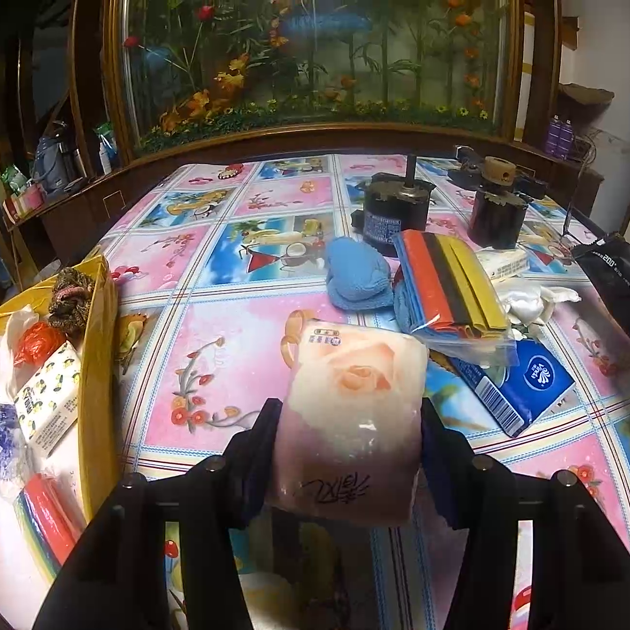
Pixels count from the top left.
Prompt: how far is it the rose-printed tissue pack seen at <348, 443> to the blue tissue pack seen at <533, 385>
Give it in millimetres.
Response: 110 mm

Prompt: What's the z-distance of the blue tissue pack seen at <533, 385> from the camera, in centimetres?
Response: 14 cm

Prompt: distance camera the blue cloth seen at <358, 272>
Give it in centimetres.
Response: 18 cm

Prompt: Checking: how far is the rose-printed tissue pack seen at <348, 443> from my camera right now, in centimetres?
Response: 9 cm

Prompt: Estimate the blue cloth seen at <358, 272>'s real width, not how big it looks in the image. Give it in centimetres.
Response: 4 cm

